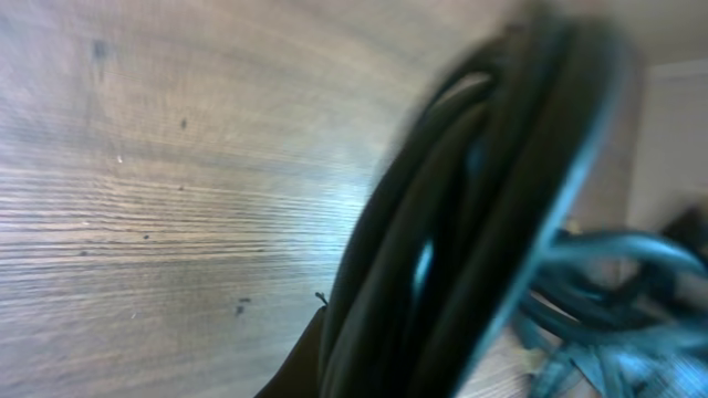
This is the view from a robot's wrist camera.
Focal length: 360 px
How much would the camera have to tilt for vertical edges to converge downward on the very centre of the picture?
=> 40°.
